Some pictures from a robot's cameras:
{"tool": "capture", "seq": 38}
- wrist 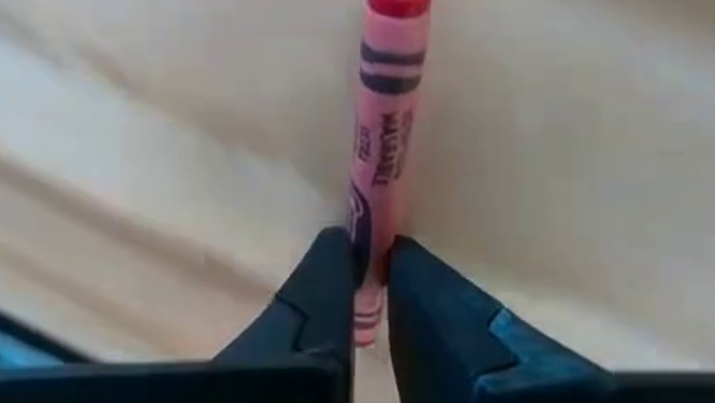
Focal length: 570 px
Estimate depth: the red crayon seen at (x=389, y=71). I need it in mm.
71 mm

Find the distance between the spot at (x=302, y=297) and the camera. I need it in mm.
77 mm

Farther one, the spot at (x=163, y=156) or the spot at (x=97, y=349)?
the spot at (x=97, y=349)

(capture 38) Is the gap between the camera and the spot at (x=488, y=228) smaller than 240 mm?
yes

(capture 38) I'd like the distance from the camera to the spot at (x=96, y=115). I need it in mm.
107 mm

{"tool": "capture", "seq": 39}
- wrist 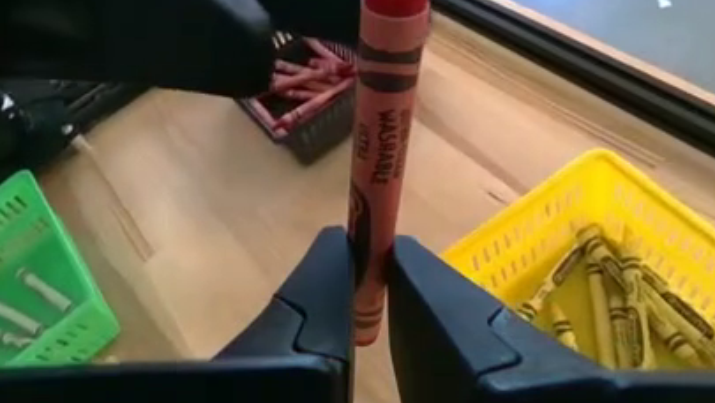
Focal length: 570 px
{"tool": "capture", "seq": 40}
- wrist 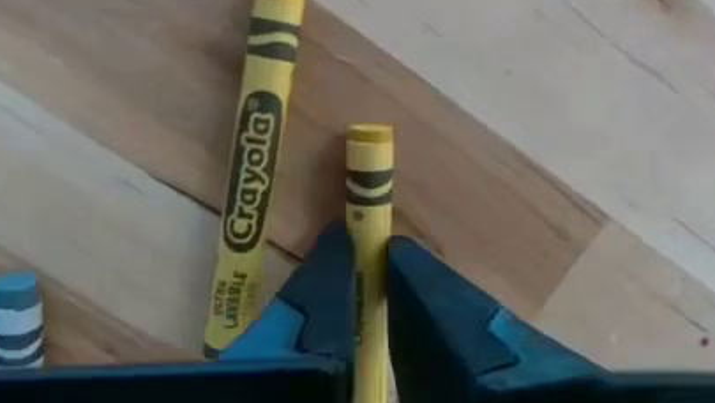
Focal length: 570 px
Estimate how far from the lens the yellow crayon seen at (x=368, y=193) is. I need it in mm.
103 mm

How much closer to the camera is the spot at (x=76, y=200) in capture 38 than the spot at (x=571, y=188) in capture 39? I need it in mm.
187 mm

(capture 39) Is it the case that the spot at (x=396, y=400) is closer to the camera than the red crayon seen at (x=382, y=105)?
no

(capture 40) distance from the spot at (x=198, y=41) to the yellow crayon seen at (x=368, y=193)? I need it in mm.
40 mm

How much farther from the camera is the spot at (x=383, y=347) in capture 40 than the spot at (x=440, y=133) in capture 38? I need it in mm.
21 mm

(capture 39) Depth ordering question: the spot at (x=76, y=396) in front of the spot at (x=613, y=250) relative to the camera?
yes

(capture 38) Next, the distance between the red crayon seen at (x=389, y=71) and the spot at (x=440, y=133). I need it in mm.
19 mm

